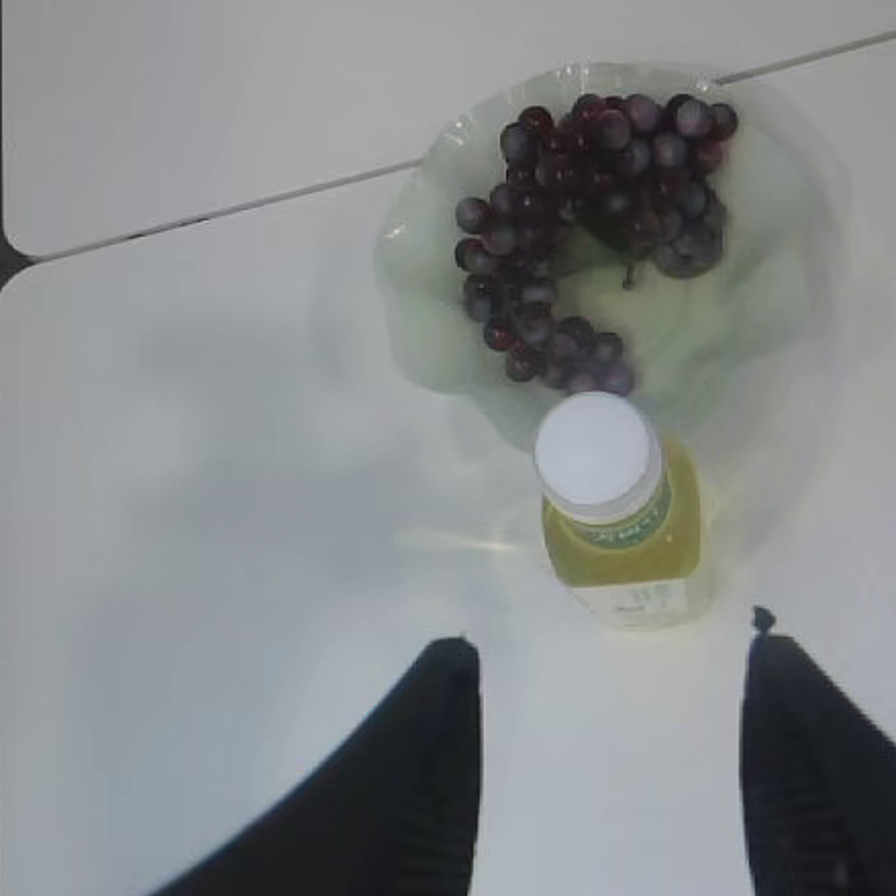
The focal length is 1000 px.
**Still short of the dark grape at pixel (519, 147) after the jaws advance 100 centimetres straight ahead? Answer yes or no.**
No

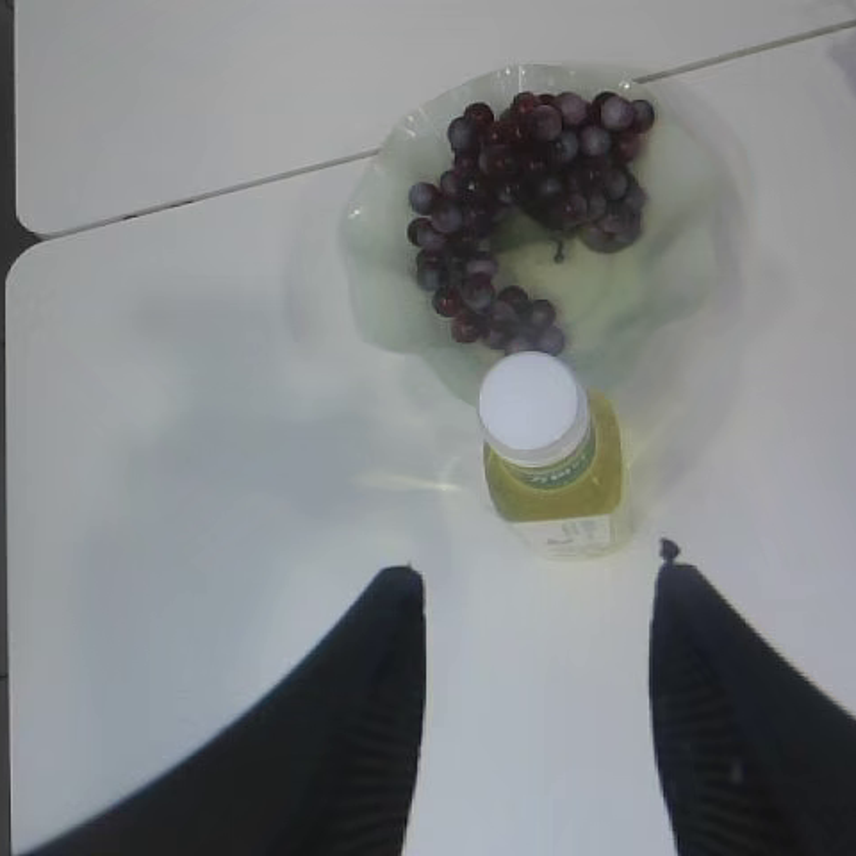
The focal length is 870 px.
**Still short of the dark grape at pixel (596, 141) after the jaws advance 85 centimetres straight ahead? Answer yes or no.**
No

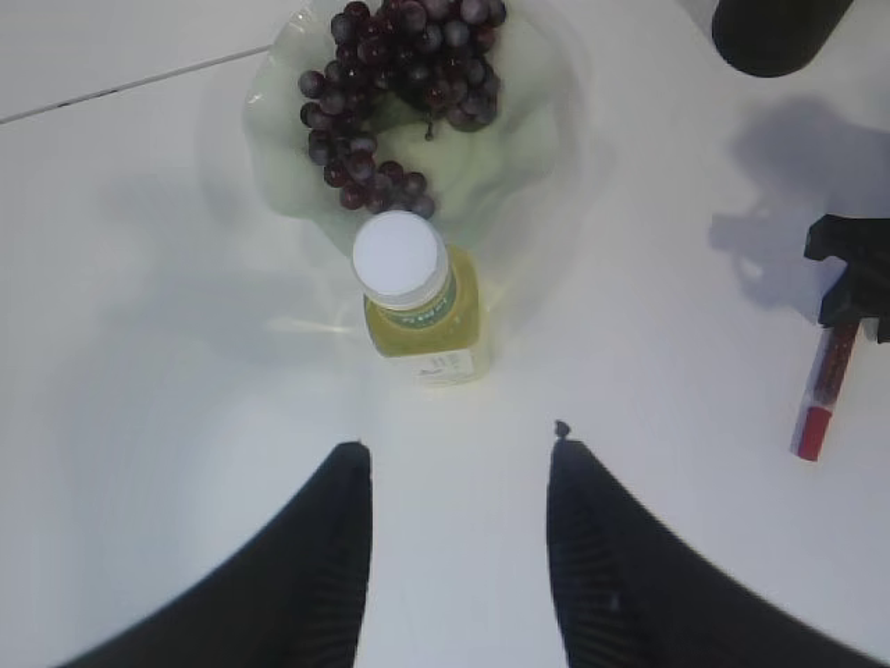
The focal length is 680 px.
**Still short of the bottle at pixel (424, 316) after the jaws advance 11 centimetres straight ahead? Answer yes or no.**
Yes

